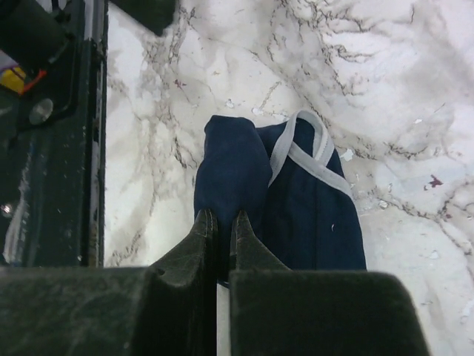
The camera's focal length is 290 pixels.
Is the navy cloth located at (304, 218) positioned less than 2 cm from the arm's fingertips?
no
